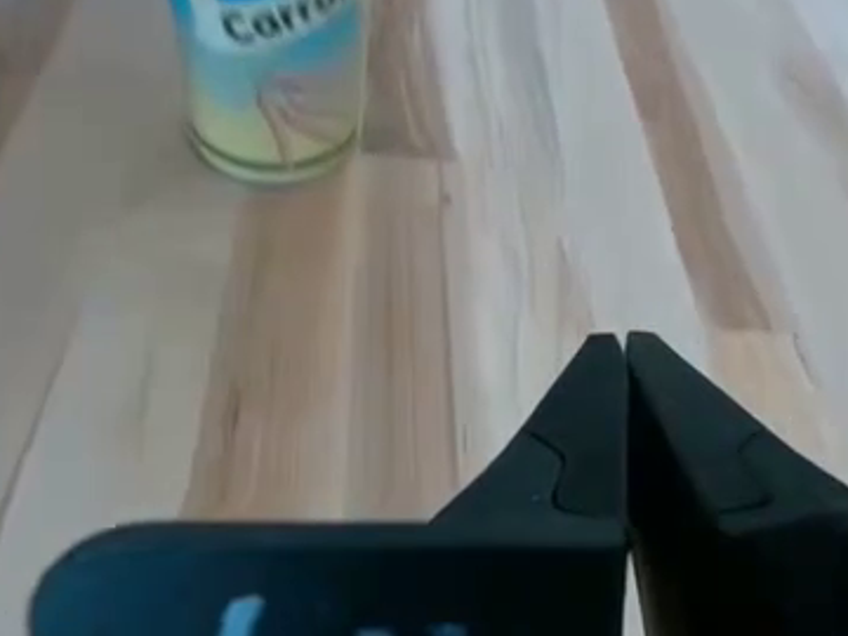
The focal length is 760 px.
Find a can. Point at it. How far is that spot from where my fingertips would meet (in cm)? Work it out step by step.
Where the fingertips would meet: pixel (606, 374), depth ~ 10.9 cm
Can: pixel (267, 22), depth ~ 25.2 cm
Forward = object depth - fingertip depth = 25.2 - 10.9 = 14.3 cm
Right of the fingertips ~ -9.9 cm
Down from the fingertips ~ -9.2 cm
Total distance = sqrt(forward**2 + right**2 + down**2) = sqrt(14.3**2 + (-9.9)**2 + (-9.2)**2) = 19.7 cm
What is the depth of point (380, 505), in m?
0.227
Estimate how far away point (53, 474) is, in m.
0.214
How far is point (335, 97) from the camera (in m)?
0.291
